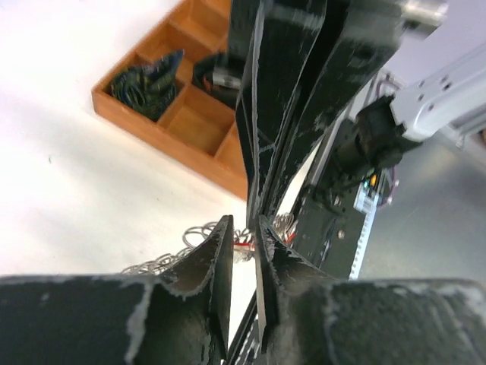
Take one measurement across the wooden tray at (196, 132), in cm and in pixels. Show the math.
Physical size ≈ 15.9 cm
Edges: (95, 110), (214, 99)
Size in the image = √((214 − 95)² + (110 − 99)²) = 120 px
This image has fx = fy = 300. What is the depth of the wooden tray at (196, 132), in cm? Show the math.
Depth = focal length × physical size / size in the image = 300 × 15.9 / 120 = 39.8 cm
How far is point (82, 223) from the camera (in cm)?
34.6
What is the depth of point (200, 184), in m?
0.418
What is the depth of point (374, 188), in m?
0.531
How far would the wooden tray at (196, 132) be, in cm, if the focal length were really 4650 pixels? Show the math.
Depth = focal length × physical size / size in the image = 4650 × 15.9 / 120 = 616.1 cm
